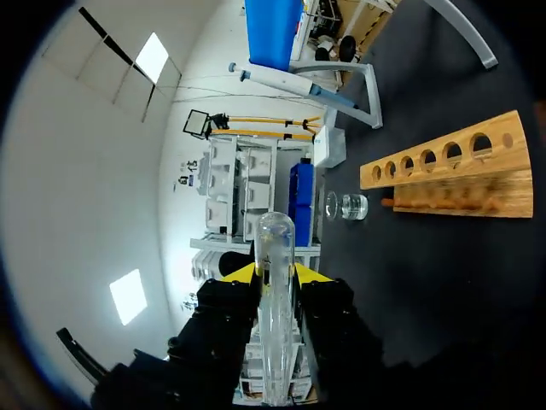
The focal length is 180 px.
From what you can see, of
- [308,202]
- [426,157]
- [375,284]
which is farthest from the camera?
[308,202]

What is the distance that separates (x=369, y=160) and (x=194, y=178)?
236.0 cm

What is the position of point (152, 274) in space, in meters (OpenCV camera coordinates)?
(-1.846, 1.116, 2.031)

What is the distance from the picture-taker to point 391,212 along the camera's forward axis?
0.28 meters

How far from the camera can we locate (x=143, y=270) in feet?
6.03

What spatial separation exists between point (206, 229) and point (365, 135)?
2.33 meters

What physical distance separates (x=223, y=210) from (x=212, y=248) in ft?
1.39

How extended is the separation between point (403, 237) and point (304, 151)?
1.99 metres

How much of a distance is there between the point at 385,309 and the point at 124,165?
2380 mm

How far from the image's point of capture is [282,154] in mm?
2334

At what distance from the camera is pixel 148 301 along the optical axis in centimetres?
181.2

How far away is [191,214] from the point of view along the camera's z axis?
2305 millimetres

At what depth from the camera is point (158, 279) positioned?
2163 mm

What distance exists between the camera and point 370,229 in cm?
34.6

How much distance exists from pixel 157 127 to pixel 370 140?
106.04 inches

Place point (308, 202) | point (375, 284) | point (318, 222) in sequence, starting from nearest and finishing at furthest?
point (375, 284) → point (308, 202) → point (318, 222)

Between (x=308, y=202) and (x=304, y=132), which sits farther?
(x=304, y=132)

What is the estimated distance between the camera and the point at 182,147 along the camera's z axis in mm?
2278

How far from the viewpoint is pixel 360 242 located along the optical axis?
1.260 ft

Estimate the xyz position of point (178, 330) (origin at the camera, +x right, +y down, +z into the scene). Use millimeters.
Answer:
(-1837, 2468, 2322)

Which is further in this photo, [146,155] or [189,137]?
[189,137]

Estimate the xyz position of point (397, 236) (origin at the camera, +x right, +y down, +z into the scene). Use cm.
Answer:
(20.7, 6.3, 25.2)
